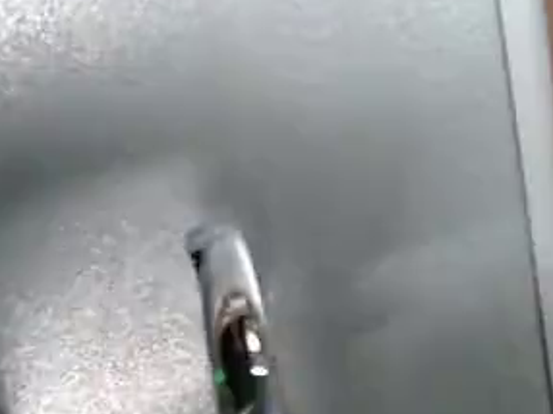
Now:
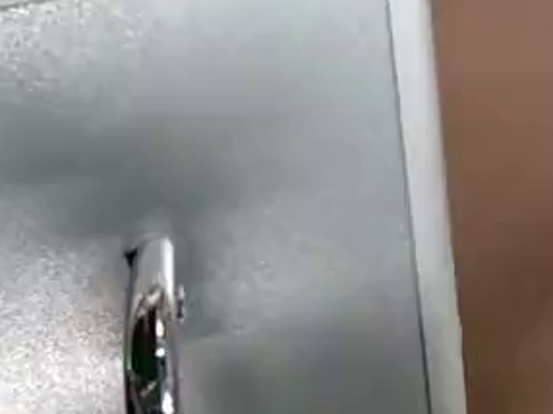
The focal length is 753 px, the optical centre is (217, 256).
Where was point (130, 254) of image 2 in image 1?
[196, 254]
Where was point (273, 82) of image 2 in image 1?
[358, 40]
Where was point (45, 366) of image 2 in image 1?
[104, 393]
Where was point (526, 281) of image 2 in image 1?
out of view
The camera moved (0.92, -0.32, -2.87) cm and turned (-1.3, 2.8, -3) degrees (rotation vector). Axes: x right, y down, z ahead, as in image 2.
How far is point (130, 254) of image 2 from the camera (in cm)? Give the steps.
Match in image 1: (196, 254)
Lens distortion: small
With the camera's turn undone = (196, 254) rotated by (1.3, -2.8, 3) degrees = (160, 235)
Shift in x = 160 - 130 = 30 px
Pixels from centre = 160 - 217 = -57 px
Depth = (focal length * move right - pixels from centre * move ahead) / shift = (753 * 0.92 - (-57) * (-2.87)) / 30 = (692.76 - 163.59) / 30 = 529.17 / 30 = 17.6 cm
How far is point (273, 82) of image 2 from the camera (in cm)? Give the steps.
Match in image 1: (358, 40)
Lens distortion: small
With the camera's turn undone = (358, 40) rotated by (1.3, -2.8, 3) degrees = (333, 30)
Shift in x = 333 - 273 = 60 px
Pixels from centre = 333 - 217 = 116 px
Depth = (focal length * move right - pixels from centre * move ahead) / shift = (753 * 0.92 - 116 * (-2.87)) / 60 = (692.76 - (-332.92)) / 60 = 1025.68 / 60 = 17.1 cm
